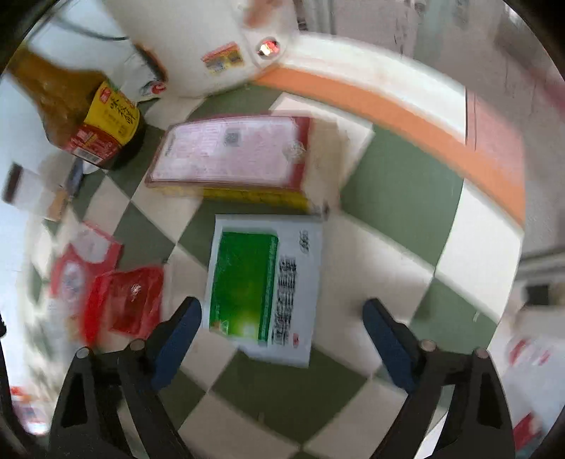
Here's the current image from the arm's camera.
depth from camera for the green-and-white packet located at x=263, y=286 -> ~13.1 centimetres.
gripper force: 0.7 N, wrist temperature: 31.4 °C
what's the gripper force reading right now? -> 0.7 N
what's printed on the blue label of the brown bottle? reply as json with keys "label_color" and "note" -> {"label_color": "yellow and red", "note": "the label on the brown bottle isn't blue, and its print is too blurry to read"}
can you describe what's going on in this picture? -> a gripper with two dark fingertips is reaching over a round table with a green and cream checkered top and an orange band near its edge. a small green and white packet lies between the fingers, with red packets to the left and a box with a pinkish-red and white top behind it. there's also a brown bottle with a yellow and red label toward the upper left.
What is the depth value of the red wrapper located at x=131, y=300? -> ~14.4 centimetres.
